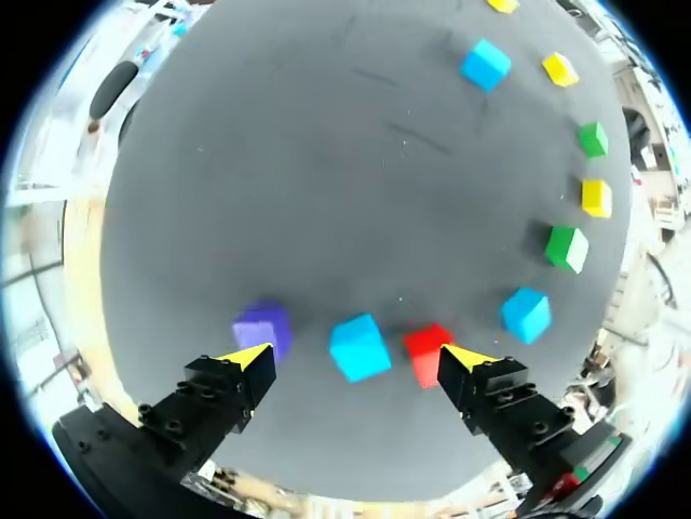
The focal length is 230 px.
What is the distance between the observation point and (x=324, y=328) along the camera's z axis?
0.160 m

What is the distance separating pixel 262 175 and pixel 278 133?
3.2 centimetres

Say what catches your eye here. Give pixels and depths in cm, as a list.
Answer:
- purple smooth-faced cube (261, 325): 12.9 cm
- light-blue smooth-faced cube (358, 346): 13.0 cm
- red smooth-faced cube (429, 348): 13.9 cm

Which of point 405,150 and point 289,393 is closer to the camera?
point 405,150

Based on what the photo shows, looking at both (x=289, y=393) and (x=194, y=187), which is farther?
(x=289, y=393)

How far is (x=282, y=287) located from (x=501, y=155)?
195 millimetres

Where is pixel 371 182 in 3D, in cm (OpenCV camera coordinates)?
(1.0, -5.3, 14.1)

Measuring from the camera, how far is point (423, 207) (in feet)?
0.473

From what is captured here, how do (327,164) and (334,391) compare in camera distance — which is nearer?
(327,164)

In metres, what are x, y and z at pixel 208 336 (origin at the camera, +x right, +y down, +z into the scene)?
(-0.128, 0.063, 0.161)

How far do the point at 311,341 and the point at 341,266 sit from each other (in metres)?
0.062

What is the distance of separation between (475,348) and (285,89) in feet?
0.845

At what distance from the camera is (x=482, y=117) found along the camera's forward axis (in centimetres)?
13.0

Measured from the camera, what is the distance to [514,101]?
0.125 metres

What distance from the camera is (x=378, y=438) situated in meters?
0.186

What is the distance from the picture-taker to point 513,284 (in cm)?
15.6

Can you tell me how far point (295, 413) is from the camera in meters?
0.177

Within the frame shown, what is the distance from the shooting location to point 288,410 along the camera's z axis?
17.6 cm
